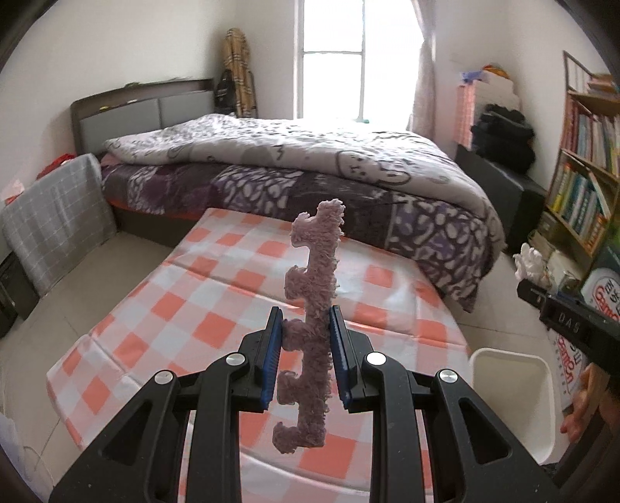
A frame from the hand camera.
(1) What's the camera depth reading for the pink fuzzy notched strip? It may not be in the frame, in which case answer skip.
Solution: Roughly 11.9 centimeters from the viewpoint.
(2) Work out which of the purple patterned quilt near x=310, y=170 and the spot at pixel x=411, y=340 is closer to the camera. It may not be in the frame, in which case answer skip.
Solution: The spot at pixel x=411, y=340 is the nearer one.
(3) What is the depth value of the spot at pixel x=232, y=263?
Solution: Close to 46.6 centimeters.
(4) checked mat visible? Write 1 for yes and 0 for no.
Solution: 1
